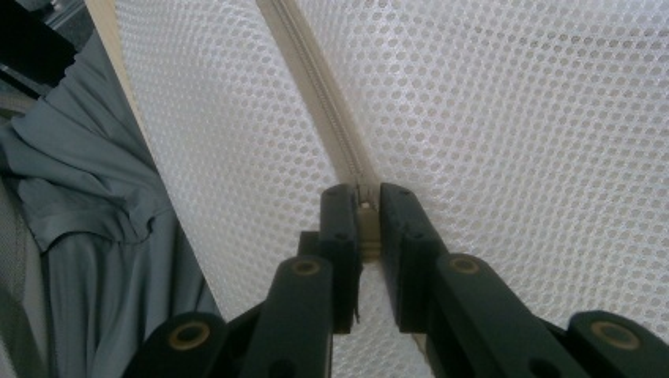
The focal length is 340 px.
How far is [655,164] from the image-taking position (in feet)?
0.407

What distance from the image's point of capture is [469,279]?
64 millimetres

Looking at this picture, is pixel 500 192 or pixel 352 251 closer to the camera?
pixel 352 251

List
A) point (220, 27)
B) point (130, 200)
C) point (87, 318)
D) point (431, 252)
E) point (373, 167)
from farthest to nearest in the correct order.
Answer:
1. point (130, 200)
2. point (87, 318)
3. point (220, 27)
4. point (373, 167)
5. point (431, 252)

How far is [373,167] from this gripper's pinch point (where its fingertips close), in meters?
0.015

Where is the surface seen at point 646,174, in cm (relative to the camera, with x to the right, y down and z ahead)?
(11.4, -0.5, 12.5)

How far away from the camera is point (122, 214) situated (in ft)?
0.842

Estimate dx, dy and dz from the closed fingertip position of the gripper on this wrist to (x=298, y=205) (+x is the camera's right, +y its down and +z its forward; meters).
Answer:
(-0.021, -0.001, 0.003)

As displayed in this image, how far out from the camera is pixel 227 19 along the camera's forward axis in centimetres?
14.0

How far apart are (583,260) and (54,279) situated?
11.38 inches

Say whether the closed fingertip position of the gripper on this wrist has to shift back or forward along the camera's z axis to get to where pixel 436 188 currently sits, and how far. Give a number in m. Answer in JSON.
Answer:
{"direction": "forward", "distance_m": 0.021}

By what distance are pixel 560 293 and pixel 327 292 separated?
103mm

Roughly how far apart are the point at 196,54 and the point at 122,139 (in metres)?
0.151

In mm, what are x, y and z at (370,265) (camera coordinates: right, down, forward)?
(11, 23, 103)

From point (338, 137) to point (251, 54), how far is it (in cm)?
4.6

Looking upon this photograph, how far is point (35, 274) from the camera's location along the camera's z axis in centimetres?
20.8

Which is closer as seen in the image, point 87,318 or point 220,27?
point 220,27

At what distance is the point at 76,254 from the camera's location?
0.224 metres

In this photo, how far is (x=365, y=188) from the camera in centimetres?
11.3

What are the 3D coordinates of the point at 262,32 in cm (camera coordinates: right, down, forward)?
(-2.6, -5.6, 12.3)

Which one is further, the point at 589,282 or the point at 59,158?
the point at 59,158

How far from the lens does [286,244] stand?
11.8 cm

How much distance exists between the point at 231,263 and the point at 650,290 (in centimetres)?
15.7

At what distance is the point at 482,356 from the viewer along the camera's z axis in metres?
0.050

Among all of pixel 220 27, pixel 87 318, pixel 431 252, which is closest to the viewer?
pixel 431 252

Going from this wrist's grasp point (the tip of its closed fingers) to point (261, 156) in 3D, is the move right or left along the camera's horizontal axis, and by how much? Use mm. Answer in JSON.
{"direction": "left", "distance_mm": 35}

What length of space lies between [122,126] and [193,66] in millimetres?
148
